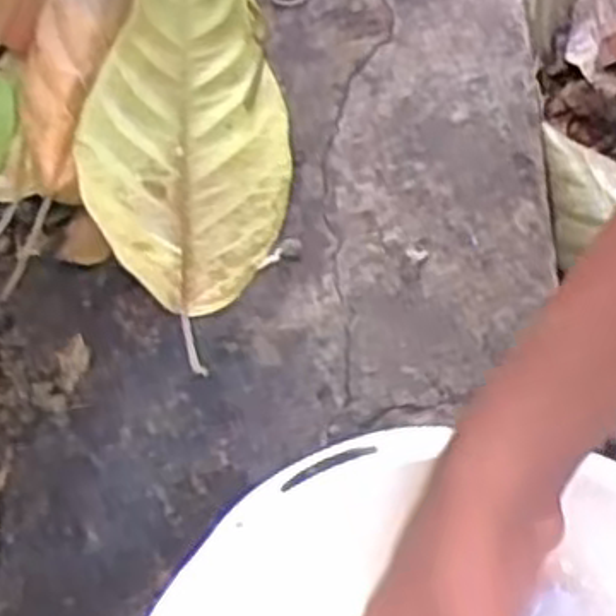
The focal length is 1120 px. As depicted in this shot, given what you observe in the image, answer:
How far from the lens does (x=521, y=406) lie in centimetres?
34.9

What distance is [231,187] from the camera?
0.625 metres

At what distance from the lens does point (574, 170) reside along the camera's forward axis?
628 millimetres

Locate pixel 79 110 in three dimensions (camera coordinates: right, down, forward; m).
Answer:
(-0.124, -0.109, 0.645)

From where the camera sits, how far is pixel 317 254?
60.2cm

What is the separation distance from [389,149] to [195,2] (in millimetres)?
142

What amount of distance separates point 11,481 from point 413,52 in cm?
33.4

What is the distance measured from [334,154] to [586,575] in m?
0.303

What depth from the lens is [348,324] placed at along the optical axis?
57.7cm

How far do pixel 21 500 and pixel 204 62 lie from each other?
0.268 meters

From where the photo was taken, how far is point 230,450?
0.547 m

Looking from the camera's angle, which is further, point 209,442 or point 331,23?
point 331,23

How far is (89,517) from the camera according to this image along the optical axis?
54.6 centimetres

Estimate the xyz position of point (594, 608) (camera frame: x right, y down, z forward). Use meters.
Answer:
(0.111, 0.117, 0.421)

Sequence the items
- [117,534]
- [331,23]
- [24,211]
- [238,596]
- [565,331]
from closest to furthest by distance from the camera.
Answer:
[565,331] → [238,596] → [117,534] → [24,211] → [331,23]

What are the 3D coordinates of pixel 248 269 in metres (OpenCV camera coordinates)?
(-0.030, -0.020, 0.601)

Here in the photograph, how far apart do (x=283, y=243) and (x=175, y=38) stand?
0.484 feet

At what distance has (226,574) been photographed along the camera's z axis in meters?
0.422

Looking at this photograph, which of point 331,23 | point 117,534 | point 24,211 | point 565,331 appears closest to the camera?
point 565,331

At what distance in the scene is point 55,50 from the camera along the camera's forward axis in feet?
2.151

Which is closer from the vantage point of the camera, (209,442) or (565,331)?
(565,331)

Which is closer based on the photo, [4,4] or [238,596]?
[238,596]

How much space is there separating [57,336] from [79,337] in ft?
0.049
